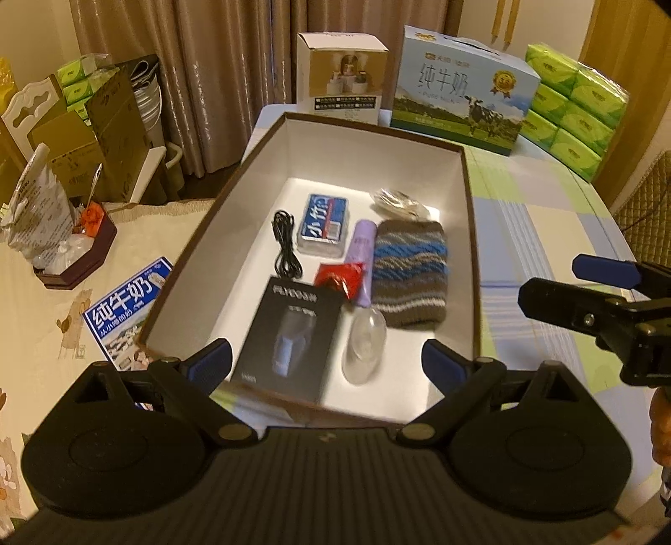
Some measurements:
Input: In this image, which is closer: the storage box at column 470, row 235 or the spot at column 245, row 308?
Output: The storage box at column 470, row 235.
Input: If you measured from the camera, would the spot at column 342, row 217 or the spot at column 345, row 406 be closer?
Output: The spot at column 345, row 406.
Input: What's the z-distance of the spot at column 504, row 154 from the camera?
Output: ~0.560 meters.
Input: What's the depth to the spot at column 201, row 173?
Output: ~1.581 meters.
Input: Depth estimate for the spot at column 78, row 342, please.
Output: ~0.561 meters.
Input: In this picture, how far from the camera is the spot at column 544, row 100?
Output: ~0.521 meters.
